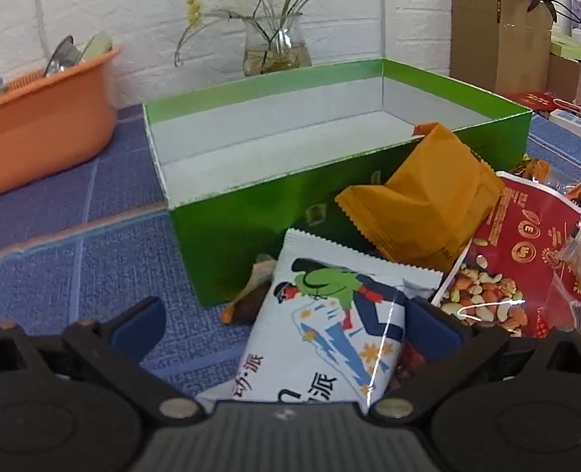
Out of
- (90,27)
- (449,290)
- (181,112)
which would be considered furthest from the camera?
(90,27)

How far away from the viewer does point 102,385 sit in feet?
0.23

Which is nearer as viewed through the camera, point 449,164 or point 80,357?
point 80,357

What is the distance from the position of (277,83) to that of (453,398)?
347 millimetres

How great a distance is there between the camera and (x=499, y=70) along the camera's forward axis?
2.163 ft

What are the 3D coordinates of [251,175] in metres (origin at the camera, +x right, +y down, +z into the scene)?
(-0.034, -0.053, 0.317)

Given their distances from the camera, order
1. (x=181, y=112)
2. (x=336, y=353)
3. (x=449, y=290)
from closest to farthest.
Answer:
(x=336, y=353) < (x=449, y=290) < (x=181, y=112)

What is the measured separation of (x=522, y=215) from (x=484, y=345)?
0.15m

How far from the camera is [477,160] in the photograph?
0.19 metres

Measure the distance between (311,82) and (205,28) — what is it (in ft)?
1.06

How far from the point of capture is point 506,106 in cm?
25.5

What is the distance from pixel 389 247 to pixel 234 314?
87mm

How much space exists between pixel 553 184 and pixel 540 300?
0.334 ft

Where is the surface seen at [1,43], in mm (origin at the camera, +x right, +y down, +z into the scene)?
(-494, -318, 413)

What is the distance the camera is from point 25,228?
0.28 m

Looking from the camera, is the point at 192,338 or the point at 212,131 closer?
the point at 192,338

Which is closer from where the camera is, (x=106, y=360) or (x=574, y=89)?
(x=106, y=360)

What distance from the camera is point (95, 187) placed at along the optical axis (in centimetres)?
33.3

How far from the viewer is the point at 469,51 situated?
0.71 metres

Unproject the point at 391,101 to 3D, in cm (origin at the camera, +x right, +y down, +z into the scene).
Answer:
(11.8, -15.5, 39.7)

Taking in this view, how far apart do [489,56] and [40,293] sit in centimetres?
88.2

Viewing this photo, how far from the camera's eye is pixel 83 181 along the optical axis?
1.134 ft

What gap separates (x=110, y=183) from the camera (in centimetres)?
33.5
